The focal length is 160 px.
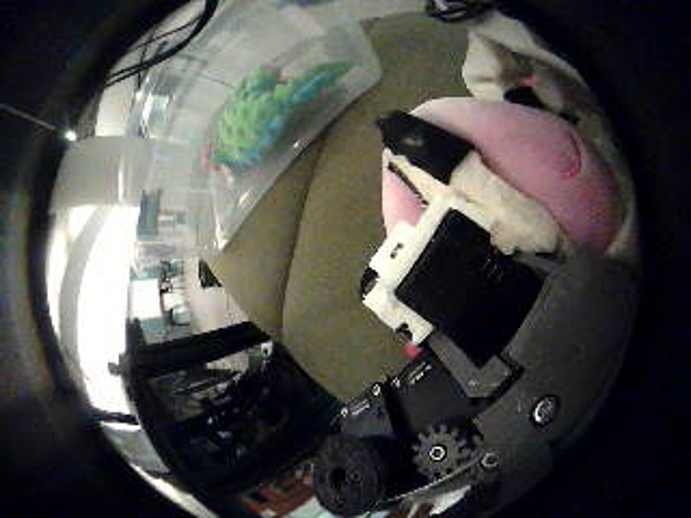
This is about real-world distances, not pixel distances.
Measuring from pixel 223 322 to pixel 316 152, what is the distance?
7.384ft

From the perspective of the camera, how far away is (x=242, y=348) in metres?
0.301

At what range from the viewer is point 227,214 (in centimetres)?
20.2

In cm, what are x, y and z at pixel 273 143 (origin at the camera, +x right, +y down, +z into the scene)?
(-7.2, -11.5, 13.9)

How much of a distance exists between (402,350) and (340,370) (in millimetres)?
80

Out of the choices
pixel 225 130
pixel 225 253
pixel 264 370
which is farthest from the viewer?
pixel 264 370

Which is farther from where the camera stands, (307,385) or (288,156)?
(307,385)

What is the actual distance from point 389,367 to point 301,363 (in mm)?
146

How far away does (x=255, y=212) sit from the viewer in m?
0.231

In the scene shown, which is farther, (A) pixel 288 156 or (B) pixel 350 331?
(A) pixel 288 156

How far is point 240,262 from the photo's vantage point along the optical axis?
26.5cm

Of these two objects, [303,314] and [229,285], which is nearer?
[303,314]

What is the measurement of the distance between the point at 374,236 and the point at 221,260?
367 millimetres

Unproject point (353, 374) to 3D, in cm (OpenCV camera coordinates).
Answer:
(1.1, 12.6, 14.8)

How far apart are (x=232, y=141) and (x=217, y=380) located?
5.103 feet

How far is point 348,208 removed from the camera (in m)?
0.144

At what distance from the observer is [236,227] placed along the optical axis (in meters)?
0.245

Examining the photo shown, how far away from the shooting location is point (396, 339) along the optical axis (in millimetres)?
122

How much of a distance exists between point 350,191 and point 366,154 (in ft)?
0.121

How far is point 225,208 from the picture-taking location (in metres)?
0.187

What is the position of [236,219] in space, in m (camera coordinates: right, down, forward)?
(-0.166, -0.056, 0.223)

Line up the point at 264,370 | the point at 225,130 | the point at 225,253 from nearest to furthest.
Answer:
the point at 225,130 < the point at 225,253 < the point at 264,370

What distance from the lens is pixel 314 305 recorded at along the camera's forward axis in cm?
17.4
